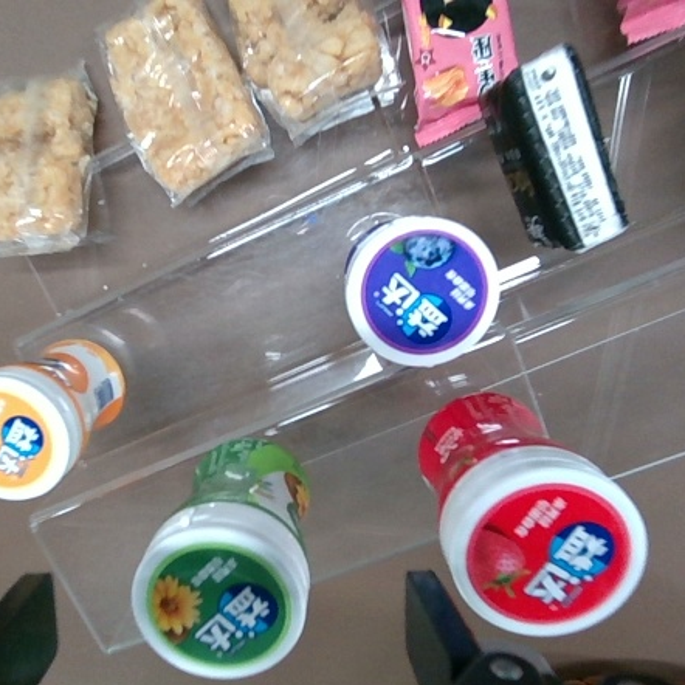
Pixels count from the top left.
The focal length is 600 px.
Increasing the gripper's distance from the red gum located at column 530, row 519 requires a lateral move to the left.
If the robot picked up the green gum located at column 223, row 578, it would carry it to the red gum located at column 530, row 519 by moving it to the right in the frame.
best vertical move in the frame to get closer to the green gum located at column 223, row 578: down
